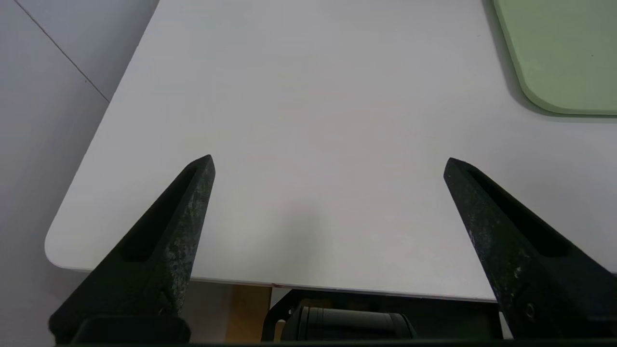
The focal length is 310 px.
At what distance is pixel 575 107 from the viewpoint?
0.288 m

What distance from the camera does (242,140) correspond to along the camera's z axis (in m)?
0.302

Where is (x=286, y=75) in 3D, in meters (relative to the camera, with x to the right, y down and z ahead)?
(-0.024, -0.109, 0.340)

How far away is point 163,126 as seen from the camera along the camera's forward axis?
0.317 metres

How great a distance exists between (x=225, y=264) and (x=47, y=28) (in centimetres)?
28.0

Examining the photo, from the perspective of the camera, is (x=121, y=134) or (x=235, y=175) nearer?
(x=235, y=175)

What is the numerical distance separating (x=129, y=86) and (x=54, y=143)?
0.312ft

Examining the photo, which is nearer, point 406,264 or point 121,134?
point 406,264

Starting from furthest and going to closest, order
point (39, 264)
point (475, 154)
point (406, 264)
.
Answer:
1. point (39, 264)
2. point (475, 154)
3. point (406, 264)

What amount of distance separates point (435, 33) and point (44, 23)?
401mm

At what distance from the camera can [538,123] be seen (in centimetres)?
29.1

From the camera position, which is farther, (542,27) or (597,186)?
(542,27)

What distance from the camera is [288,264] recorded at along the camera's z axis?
24.3cm

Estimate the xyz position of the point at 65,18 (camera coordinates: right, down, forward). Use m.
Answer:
(-0.243, -0.158, 0.308)

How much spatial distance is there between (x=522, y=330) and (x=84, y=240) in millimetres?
307

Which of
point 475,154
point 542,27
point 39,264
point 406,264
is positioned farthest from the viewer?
point 542,27

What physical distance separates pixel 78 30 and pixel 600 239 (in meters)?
0.515

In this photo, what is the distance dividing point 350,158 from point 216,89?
0.167 m

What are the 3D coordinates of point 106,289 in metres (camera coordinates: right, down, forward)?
(-0.043, 0.024, 0.066)

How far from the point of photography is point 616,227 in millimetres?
240

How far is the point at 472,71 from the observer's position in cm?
32.7

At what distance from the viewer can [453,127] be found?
29.4cm

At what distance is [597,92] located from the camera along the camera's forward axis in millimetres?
301
